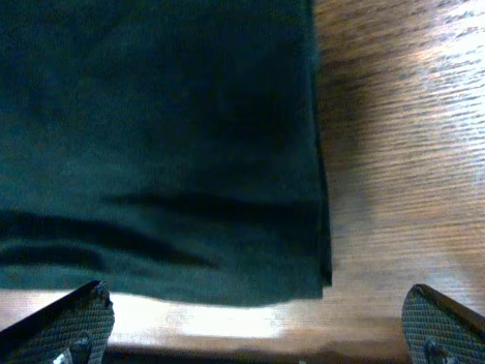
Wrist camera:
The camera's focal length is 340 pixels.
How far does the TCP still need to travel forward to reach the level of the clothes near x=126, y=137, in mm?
21
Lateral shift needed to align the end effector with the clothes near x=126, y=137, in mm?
left: 38
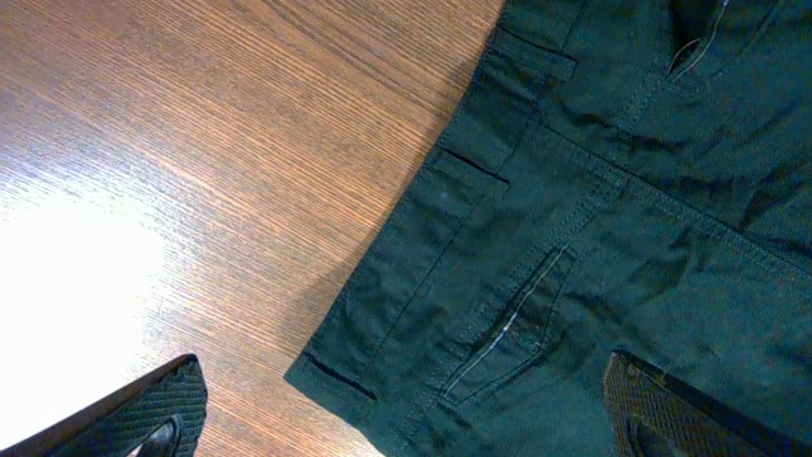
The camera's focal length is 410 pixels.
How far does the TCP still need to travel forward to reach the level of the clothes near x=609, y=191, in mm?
176
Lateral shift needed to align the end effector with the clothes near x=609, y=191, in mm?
right: 130
